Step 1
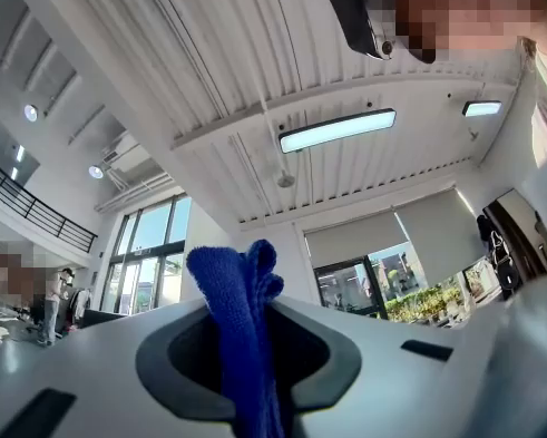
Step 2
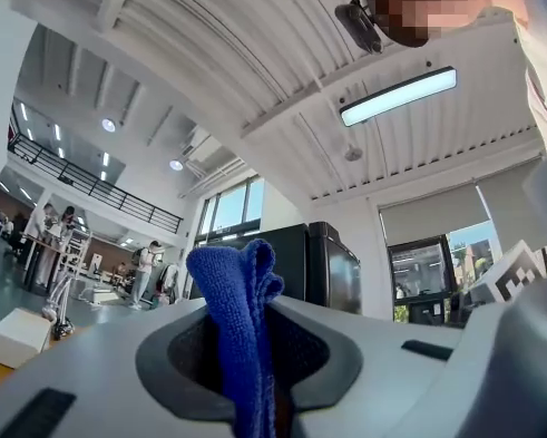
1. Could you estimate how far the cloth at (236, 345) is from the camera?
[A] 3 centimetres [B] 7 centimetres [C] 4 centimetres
[B]
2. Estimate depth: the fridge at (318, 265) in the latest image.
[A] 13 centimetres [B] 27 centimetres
[B]
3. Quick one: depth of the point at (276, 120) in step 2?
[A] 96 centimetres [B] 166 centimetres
[B]
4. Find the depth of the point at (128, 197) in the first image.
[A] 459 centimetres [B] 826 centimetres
[A]
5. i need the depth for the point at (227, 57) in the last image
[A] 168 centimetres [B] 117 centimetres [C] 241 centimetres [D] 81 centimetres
[B]
